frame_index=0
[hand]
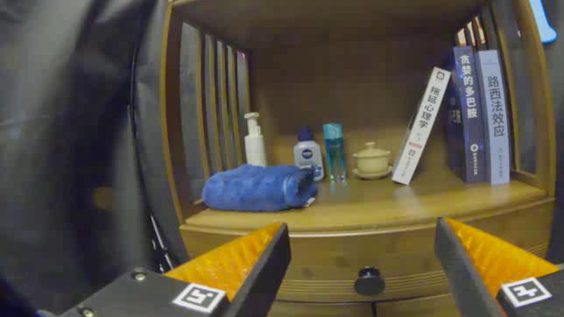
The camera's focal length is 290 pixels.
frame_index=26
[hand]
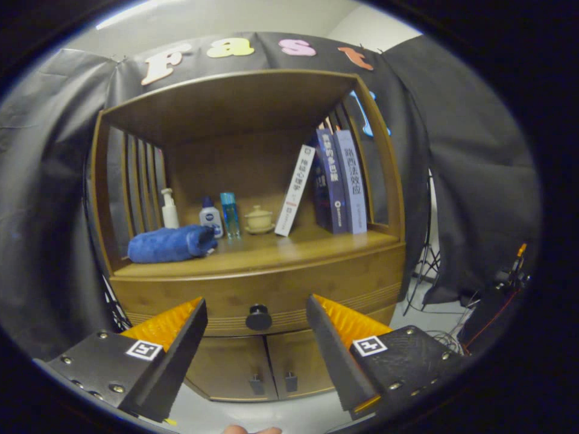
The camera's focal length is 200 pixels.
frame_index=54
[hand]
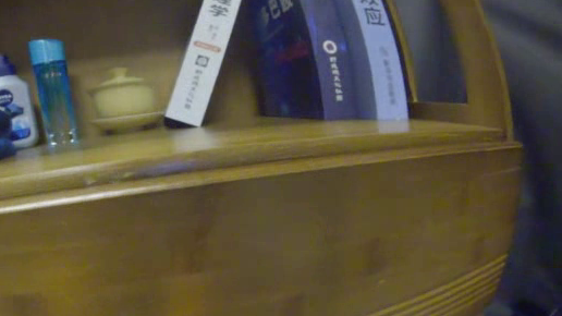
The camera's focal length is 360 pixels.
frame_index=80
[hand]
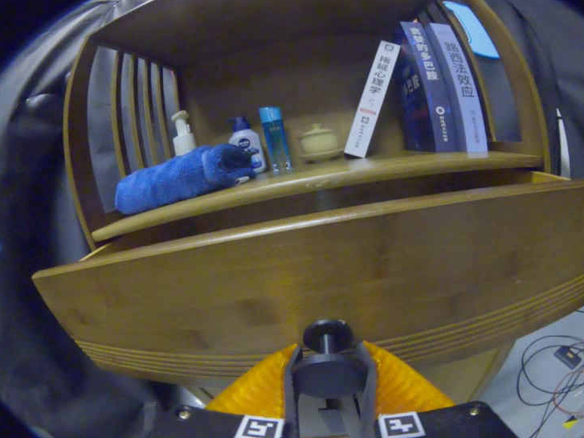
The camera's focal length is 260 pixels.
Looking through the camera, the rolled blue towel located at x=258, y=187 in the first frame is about 0.445 meters away.
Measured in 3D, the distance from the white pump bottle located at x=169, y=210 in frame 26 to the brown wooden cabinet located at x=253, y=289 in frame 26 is 0.387 meters.
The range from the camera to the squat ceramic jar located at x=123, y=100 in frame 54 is 0.350 meters.
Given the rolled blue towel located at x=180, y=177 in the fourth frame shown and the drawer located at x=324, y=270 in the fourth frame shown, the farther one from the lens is the rolled blue towel.
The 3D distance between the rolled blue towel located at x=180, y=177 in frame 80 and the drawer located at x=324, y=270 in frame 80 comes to 0.233 meters.
